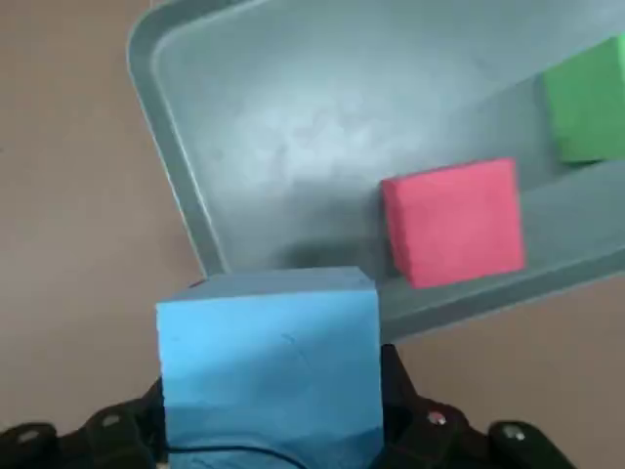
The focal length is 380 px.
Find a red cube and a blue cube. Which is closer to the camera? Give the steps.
Red cube: at (455, 222), depth ≈ 19.5 cm
Blue cube: at (269, 356), depth ≈ 10.3 cm
Compare the depths: 10.3 < 19.5
Answer: blue cube
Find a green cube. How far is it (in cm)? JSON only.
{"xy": [588, 108], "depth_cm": 20.9}
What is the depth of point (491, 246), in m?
0.196
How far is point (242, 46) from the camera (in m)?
0.244
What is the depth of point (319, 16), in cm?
24.0
